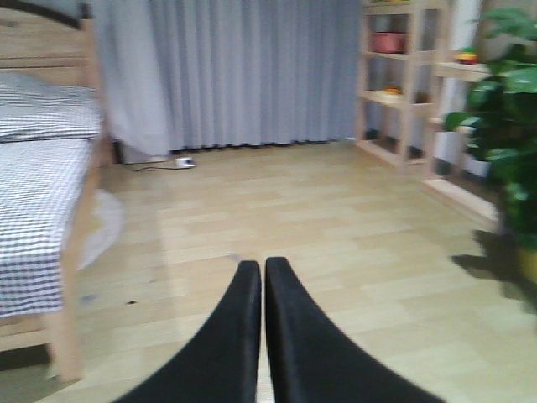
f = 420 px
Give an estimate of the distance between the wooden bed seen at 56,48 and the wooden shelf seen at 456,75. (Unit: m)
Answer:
2.611
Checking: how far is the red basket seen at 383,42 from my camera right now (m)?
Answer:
3.156
